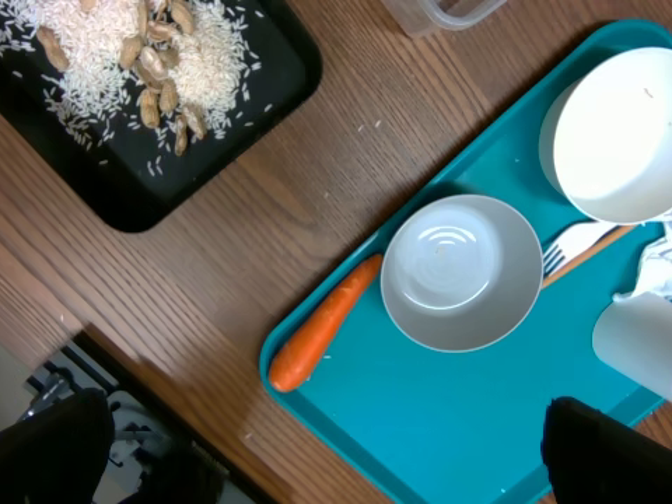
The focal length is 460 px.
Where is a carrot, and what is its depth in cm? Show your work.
Pixel: (294, 363)
Opposite edges: (277, 388), (367, 259)
Size in the image = √((367 − 277)² + (388 − 259)²) = 157 px
Physical size ≈ 12.5 cm
Depth = focal length × physical size ÷ size in the image = 460 × 12.5 ÷ 157 = 36.6 cm
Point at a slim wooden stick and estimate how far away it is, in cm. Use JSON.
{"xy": [609, 237], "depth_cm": 37.4}
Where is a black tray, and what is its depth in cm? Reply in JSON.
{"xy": [133, 196], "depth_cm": 34.4}
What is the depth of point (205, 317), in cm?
37.6
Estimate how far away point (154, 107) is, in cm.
32.2
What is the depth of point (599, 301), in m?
0.394
